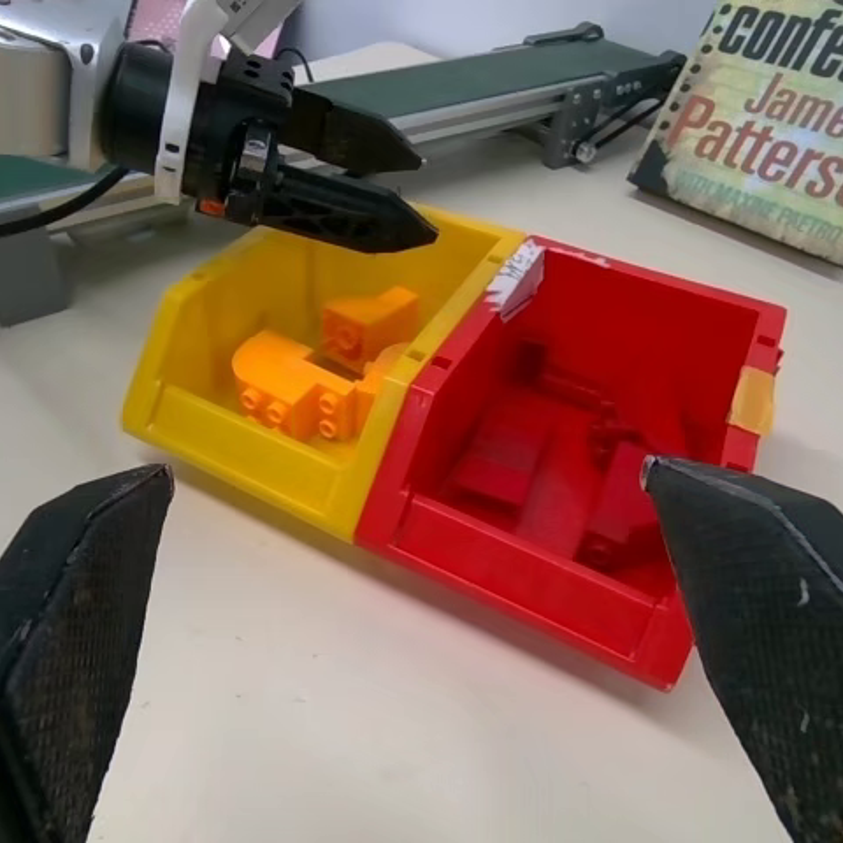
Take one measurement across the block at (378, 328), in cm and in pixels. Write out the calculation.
Physical span ≈ 5.6 cm
Endpoints: (320, 341), (421, 319)
Span in the image = sqrt((421 - 320)^2 + (341 - 319)^2) = 103 px
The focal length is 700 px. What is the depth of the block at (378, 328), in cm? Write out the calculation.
Distance = focal length * physical span / span in the image = 700 * 5.6 / 103 = 38.1 cm
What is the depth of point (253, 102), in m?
0.249
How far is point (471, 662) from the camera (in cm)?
25.4
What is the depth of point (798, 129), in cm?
47.0
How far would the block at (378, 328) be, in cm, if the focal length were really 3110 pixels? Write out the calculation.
Distance = focal length * physical span / span in the image = 3110 * 5.6 / 103 = 169.1 cm
